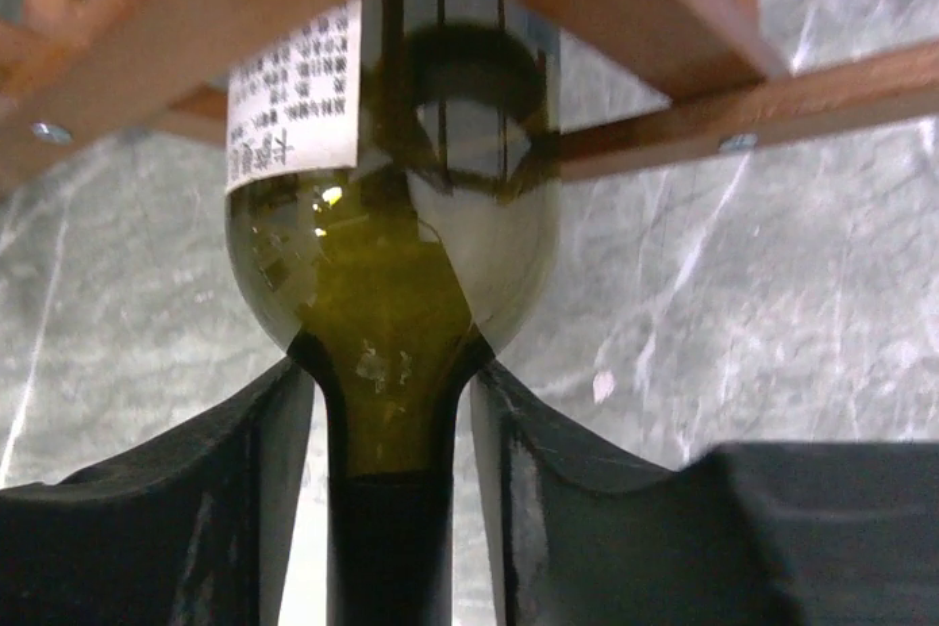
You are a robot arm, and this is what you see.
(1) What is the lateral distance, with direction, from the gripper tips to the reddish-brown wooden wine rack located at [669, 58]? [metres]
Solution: right: 0.055 metres
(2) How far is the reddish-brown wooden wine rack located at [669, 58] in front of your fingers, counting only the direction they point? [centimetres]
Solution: 2.6 centimetres
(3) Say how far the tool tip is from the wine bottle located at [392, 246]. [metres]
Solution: 0.053 metres
